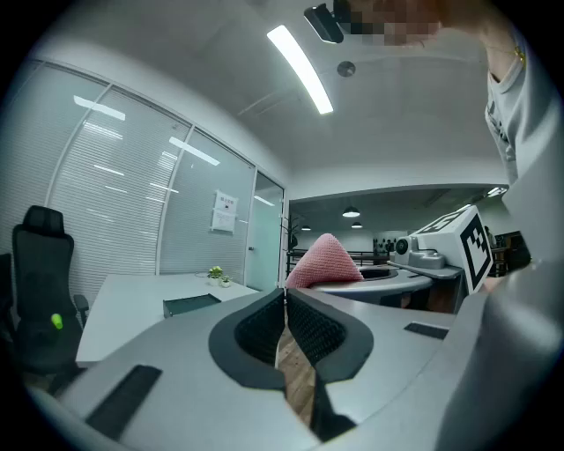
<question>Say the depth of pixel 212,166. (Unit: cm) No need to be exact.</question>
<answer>136</answer>
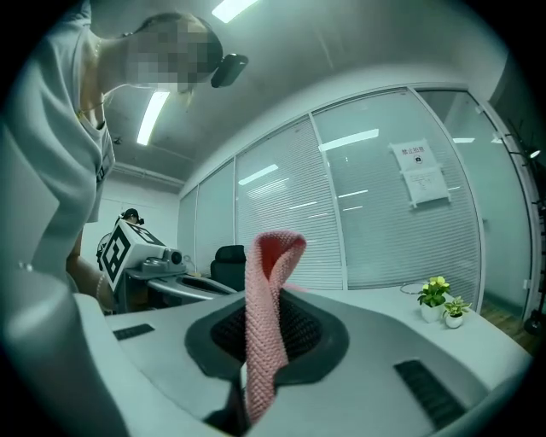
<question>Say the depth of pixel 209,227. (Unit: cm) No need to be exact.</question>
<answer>168</answer>
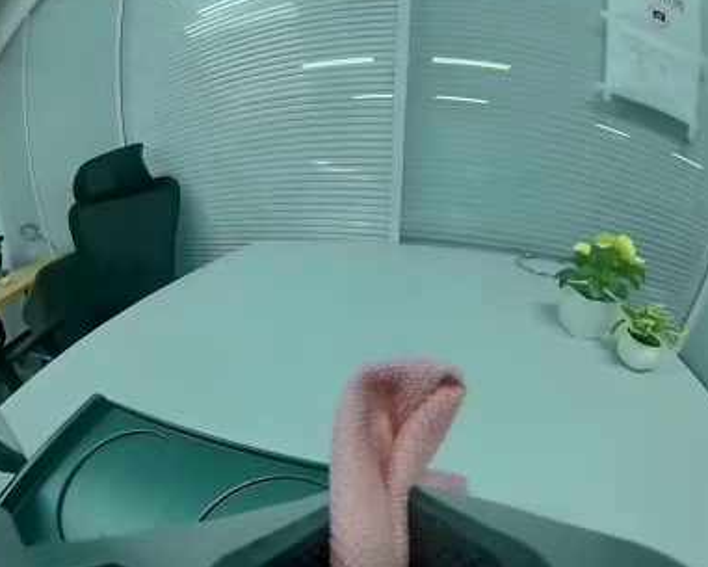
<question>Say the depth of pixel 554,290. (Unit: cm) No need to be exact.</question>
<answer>48</answer>
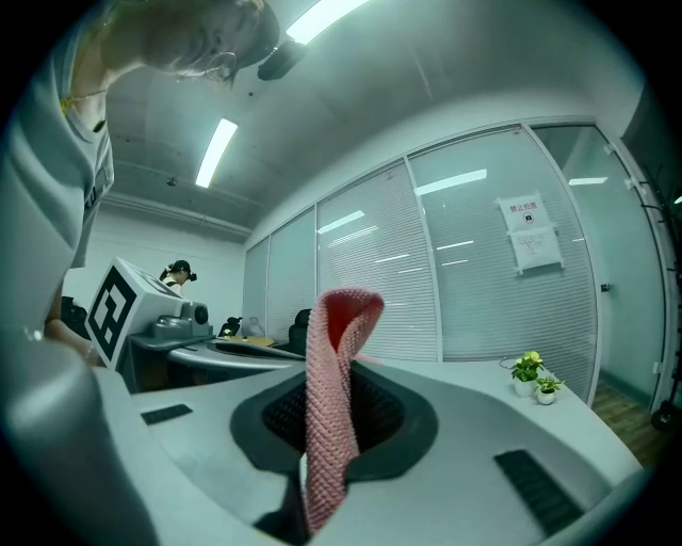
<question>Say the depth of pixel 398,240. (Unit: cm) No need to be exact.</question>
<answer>109</answer>
